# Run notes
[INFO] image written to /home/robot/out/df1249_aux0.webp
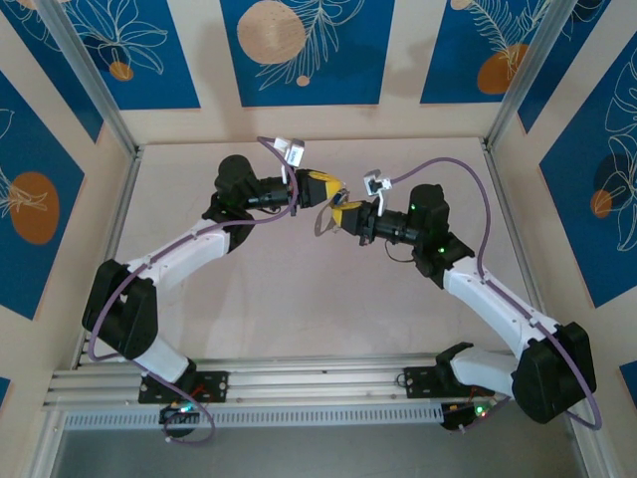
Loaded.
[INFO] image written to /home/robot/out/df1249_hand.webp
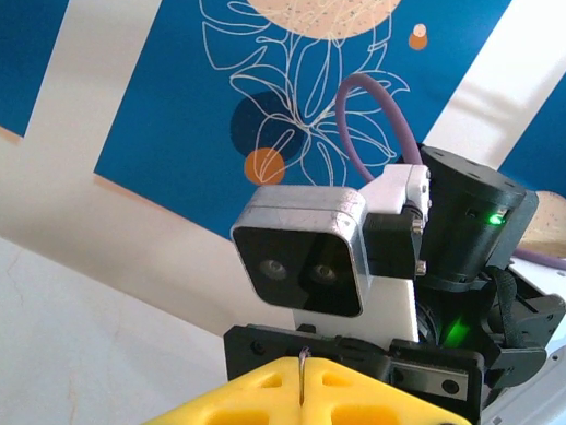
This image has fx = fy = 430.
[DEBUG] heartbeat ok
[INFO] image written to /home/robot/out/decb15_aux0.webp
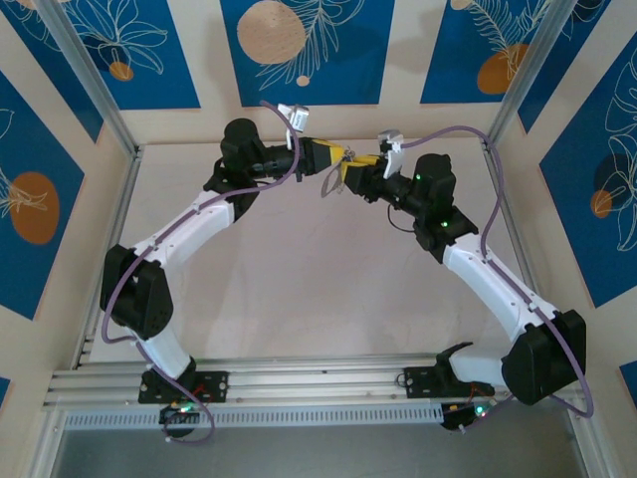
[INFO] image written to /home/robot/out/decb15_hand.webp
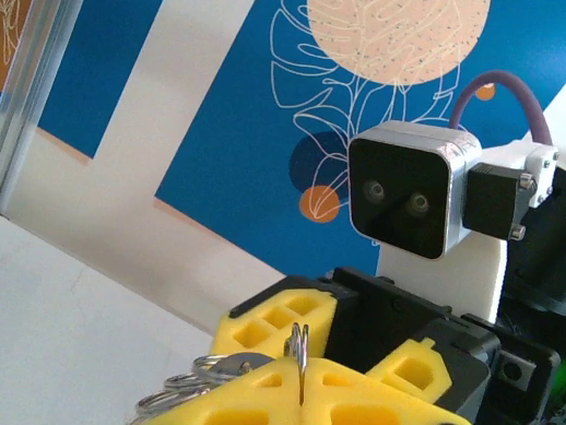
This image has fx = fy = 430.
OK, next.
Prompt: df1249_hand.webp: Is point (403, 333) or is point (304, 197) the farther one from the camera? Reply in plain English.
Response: I think point (403, 333).

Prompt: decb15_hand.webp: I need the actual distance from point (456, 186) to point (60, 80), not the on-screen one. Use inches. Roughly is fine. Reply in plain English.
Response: They're about 26 inches apart.

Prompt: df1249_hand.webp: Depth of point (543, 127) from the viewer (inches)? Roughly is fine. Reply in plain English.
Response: About 24 inches from the camera.

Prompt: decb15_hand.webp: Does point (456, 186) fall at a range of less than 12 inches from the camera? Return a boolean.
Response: true

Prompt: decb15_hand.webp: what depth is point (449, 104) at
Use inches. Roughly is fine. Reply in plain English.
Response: That's 23 inches.

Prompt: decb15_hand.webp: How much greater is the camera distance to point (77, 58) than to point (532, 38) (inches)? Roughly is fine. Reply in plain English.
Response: About 3 inches further away.

